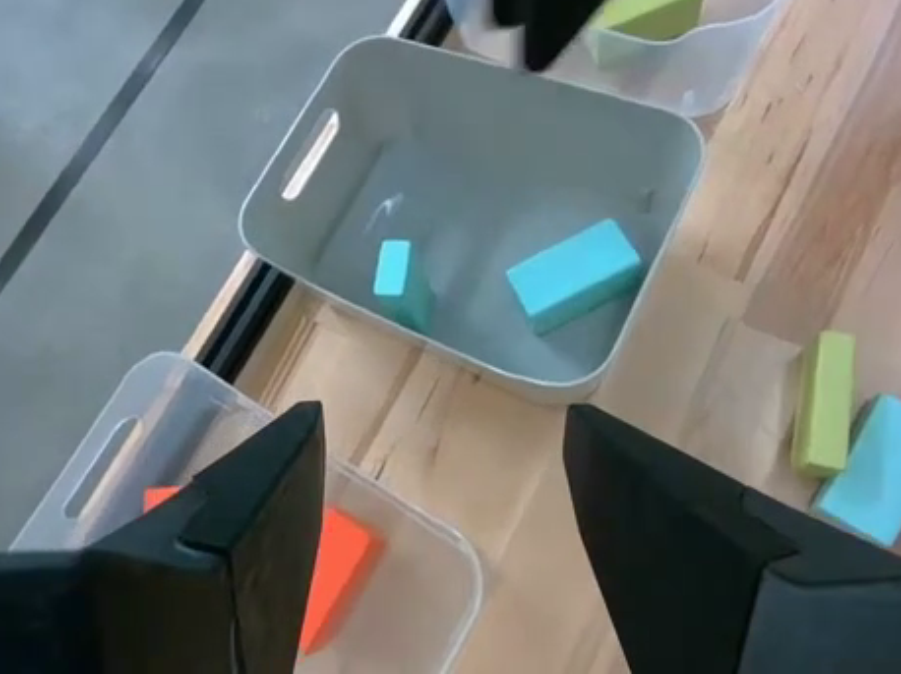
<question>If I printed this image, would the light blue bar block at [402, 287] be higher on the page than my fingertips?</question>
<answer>Yes.</answer>
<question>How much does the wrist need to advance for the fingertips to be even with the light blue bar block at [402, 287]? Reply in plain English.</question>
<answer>The remaining forward travel before the fingers are even with the light blue bar block at [402, 287] is 20.3 cm.</answer>
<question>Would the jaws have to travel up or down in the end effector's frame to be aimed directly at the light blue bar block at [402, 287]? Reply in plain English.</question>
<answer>To aim directly at the light blue bar block at [402, 287], the end effector must shift, in its own frame, down.</answer>
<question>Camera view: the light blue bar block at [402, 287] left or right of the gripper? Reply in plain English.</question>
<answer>Relative to my fingers, the light blue bar block at [402, 287] is on my left.</answer>
